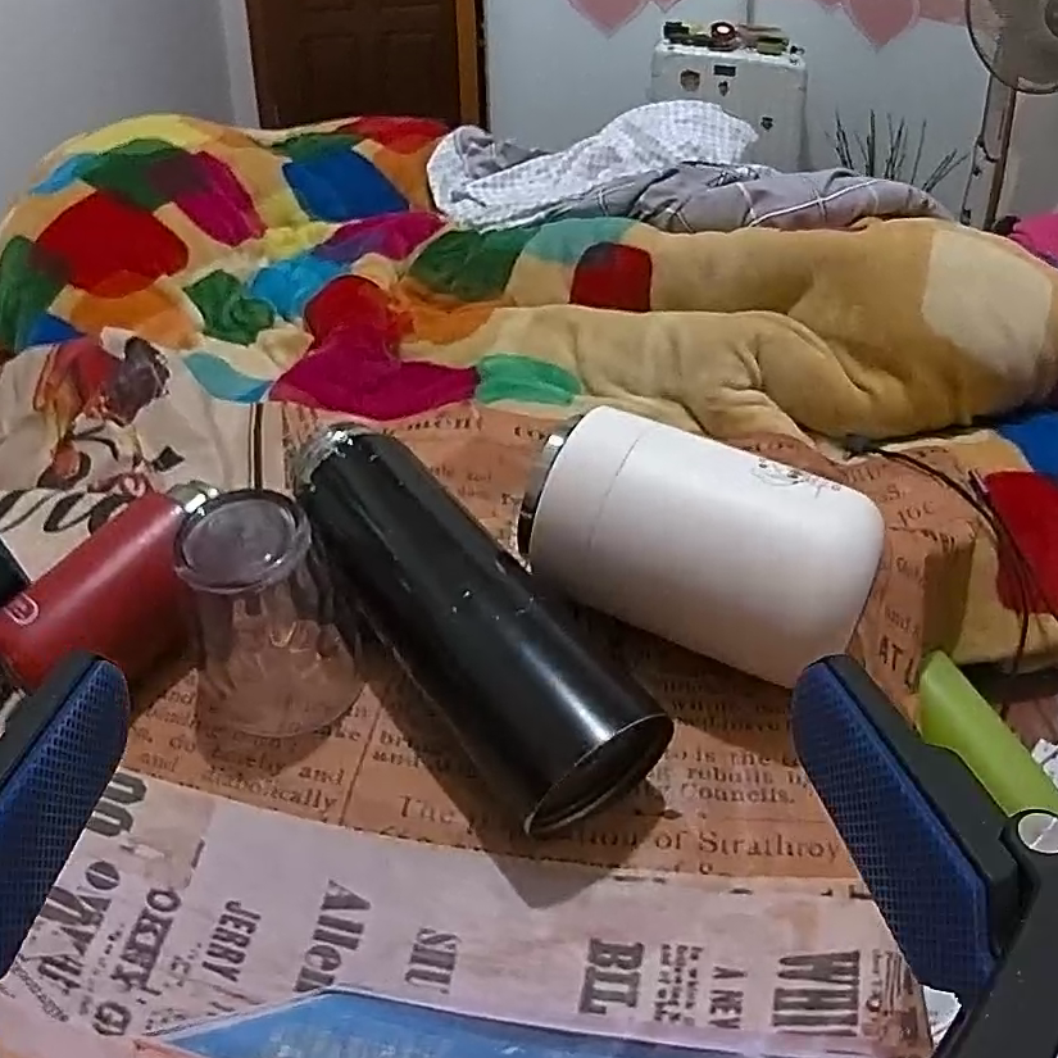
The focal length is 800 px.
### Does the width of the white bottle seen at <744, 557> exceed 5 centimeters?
yes

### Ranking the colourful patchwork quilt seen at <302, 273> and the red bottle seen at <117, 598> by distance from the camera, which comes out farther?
the colourful patchwork quilt

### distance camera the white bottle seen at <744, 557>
27.0 centimeters

